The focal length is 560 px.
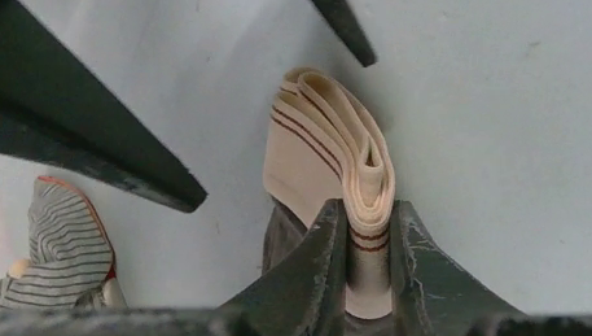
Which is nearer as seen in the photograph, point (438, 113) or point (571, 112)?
point (571, 112)

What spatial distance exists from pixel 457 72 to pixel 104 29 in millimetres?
277

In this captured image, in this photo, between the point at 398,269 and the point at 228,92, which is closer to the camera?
the point at 398,269

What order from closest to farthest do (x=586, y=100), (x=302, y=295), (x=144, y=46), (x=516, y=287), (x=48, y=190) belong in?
1. (x=302, y=295)
2. (x=586, y=100)
3. (x=516, y=287)
4. (x=144, y=46)
5. (x=48, y=190)

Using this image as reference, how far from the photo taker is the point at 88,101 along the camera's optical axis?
0.155 meters

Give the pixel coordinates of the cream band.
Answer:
[325, 139]

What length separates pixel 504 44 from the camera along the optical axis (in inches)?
5.80

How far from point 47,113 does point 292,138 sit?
0.063 m

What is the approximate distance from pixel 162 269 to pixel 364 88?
0.212m

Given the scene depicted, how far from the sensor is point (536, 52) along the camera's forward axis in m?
0.140

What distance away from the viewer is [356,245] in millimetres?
110

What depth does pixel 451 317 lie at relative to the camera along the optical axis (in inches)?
2.93

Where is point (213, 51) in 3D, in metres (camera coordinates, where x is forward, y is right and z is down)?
(0.270, -0.038, -0.055)

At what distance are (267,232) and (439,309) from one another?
0.160m

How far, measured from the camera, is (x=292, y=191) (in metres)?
0.171

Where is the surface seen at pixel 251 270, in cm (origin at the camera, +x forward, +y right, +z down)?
(27.5, -2.0, 4.9)

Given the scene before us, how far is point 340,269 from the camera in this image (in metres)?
0.098

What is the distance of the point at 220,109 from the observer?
0.895 feet
